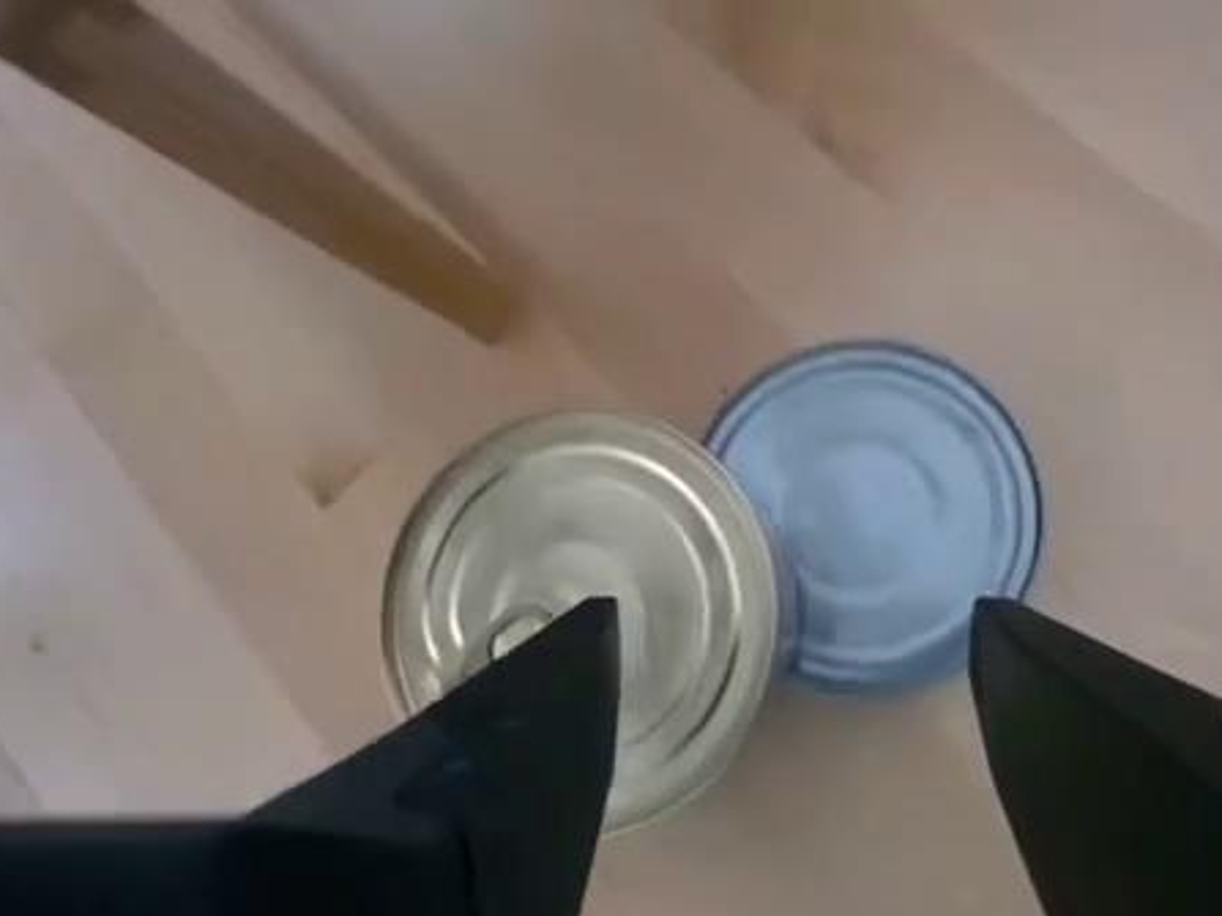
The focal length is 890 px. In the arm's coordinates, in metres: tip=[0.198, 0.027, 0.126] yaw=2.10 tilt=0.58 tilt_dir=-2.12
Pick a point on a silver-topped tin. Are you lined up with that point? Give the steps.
Silver-topped tin: pixel (641, 561)
Where the gripper would land: (898, 635)
Offset right in the picture: about -0.045 m
Offset up in the picture: about 0.015 m
Picture right, in the arm's axes = (cos(yaw), sin(yaw)) = (cos(2.10), sin(2.10)) = (-0.505, 0.863)
Picture up, in the arm's axes = (-sin(yaw), cos(yaw)) = (-0.863, -0.505)
Move = offset right * picture right + offset up * picture up = -0.045 * (-0.505, 0.863) + 0.015 * (-0.863, -0.505) = (0.010, -0.046) m
New position = tip + move = (0.198, 0.027) + (0.010, -0.046) = (0.208, -0.019) m
Distance to move = sqrt(0.010^2 + (-0.046)^2) = 0.047 m
Lined up (within 0.02 m)? 0.047 >= 0.02, so no
